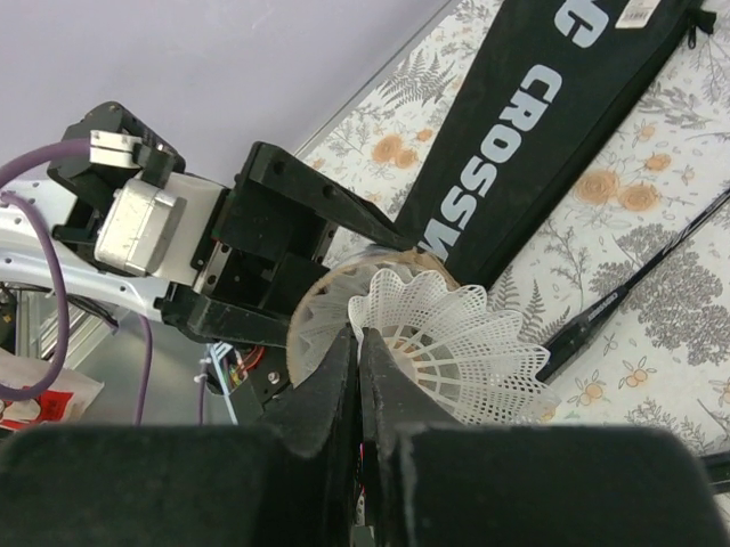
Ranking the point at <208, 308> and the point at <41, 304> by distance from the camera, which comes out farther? point at <41, 304>
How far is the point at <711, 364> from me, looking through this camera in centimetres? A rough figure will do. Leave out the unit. 36
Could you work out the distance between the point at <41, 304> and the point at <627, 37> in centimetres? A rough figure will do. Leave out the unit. 116
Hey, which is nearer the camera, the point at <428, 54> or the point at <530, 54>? point at <530, 54>
